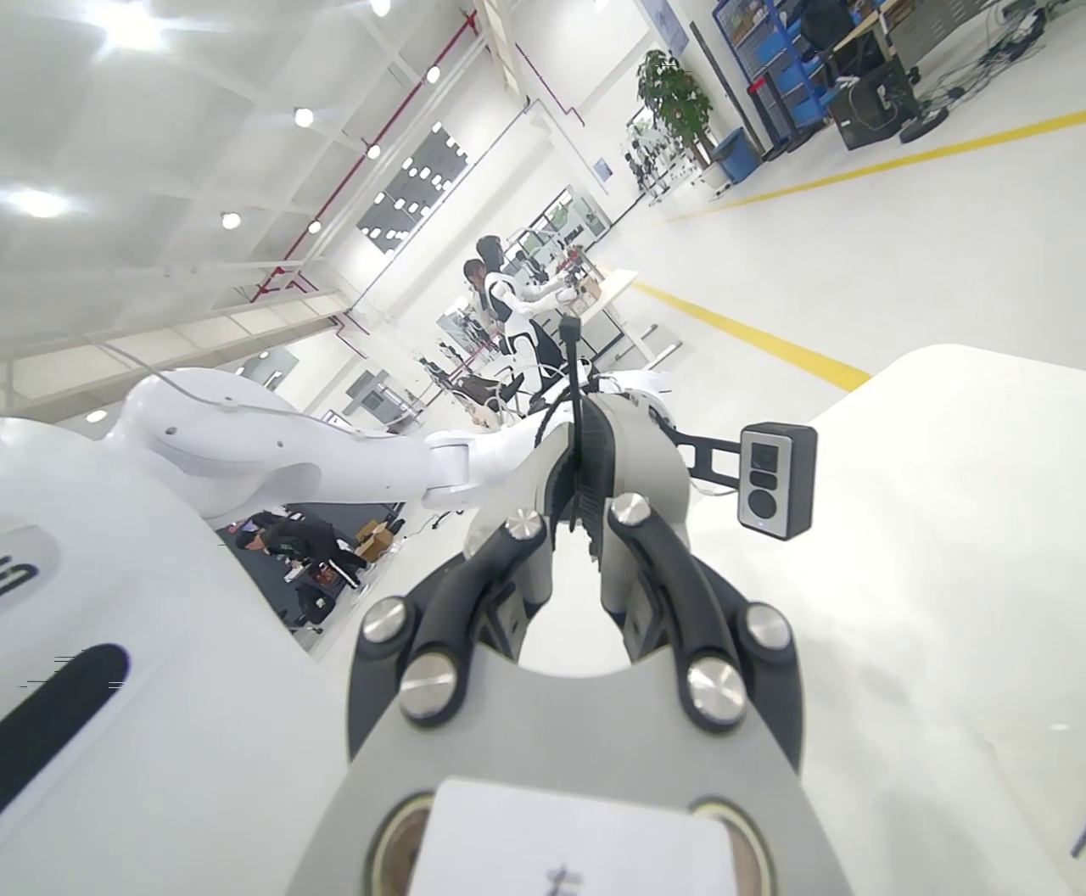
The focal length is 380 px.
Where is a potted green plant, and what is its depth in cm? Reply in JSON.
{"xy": [668, 92], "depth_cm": 435.6}
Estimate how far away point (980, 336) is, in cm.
126.5
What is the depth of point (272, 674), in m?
0.224
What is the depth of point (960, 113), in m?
2.353
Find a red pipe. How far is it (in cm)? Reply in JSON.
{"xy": [469, 23], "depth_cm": 547.0}
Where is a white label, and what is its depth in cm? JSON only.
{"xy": [492, 838], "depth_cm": 4.5}
